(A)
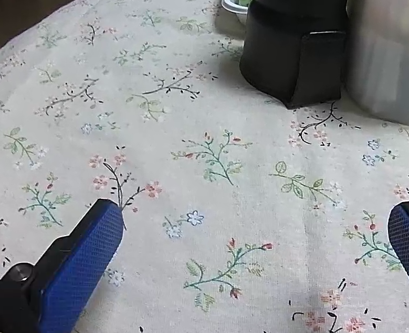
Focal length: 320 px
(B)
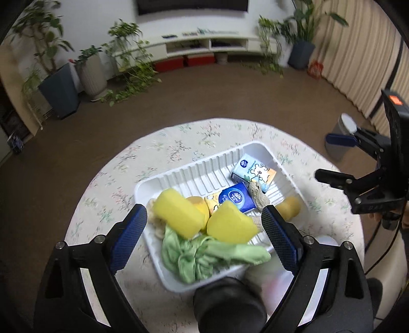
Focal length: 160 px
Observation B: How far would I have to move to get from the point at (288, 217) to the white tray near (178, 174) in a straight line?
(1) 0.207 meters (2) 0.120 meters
1
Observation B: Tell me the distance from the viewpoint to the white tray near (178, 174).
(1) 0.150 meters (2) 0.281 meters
2
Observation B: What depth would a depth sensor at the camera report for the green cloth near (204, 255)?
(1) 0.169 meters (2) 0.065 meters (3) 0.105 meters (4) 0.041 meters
1
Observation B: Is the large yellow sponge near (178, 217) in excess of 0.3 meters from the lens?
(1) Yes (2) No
2
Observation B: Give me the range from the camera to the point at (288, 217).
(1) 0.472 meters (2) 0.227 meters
2
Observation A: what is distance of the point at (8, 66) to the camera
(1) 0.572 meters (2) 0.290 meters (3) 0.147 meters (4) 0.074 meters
2
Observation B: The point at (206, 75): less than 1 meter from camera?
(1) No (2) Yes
1
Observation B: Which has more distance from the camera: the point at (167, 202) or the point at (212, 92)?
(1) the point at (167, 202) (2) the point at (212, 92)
2
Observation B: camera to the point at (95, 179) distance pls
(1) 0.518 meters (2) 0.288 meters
2
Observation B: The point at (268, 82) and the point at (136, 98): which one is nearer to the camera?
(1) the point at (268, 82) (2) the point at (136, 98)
2
